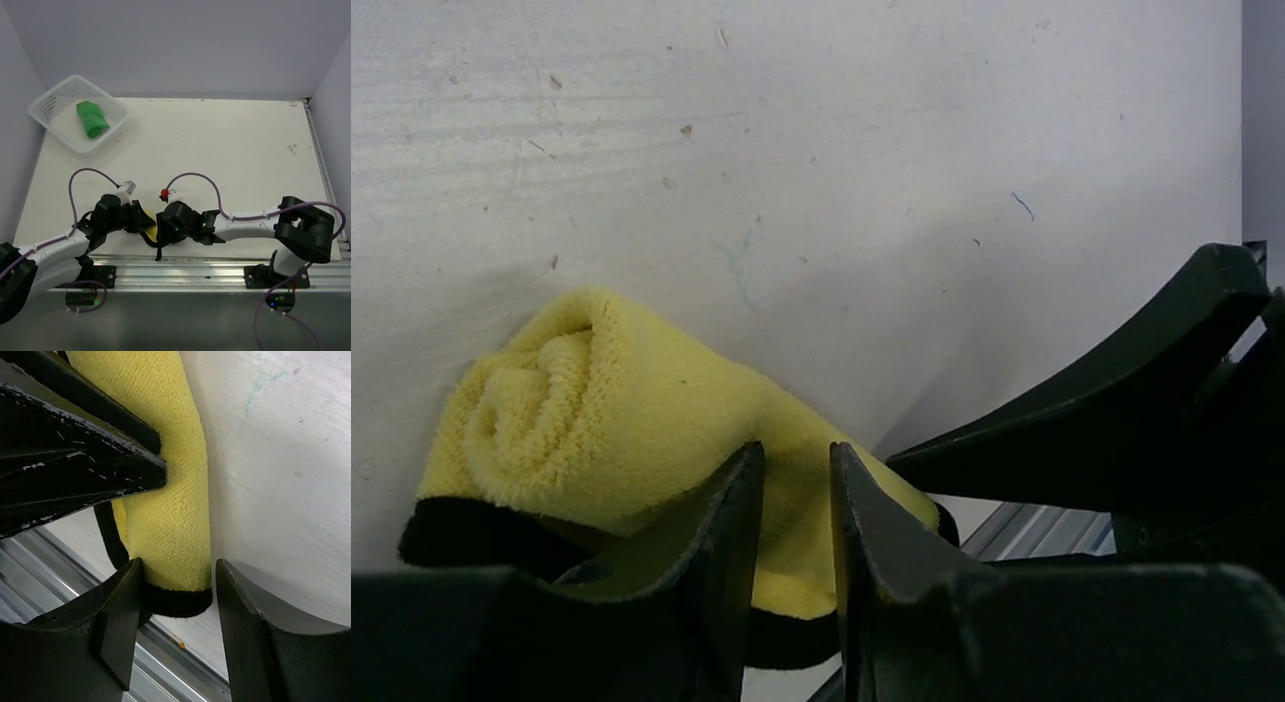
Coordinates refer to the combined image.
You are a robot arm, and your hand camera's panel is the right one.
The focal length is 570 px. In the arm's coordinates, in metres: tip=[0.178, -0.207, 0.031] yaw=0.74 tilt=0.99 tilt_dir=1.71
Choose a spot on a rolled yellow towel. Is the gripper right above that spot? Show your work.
Rolled yellow towel: at (599, 424)
Going straight down, the gripper lands at: (787, 447)
Error right in the image ≈ -0.052 m
Error up in the image ≈ 0.014 m
Image right, in the arm's axes = (cos(yaw), sin(yaw)) = (cos(0.74), sin(0.74)) = (0.738, 0.674)
Image up, in the arm's axes = (-sin(yaw), cos(yaw)) = (-0.674, 0.738)
Move = error right · image right + error up · image up = -0.052 · (0.738, 0.674) + 0.014 · (-0.674, 0.738) = (-0.048, -0.025) m
Target = tip + move = (0.178, -0.207) + (-0.048, -0.025) = (0.130, -0.232) m
Distance to move = √((-0.048)² + (-0.025)²) = 0.054 m
Lined up (within 0.02 m)? 0.054 ≥ 0.02, so no
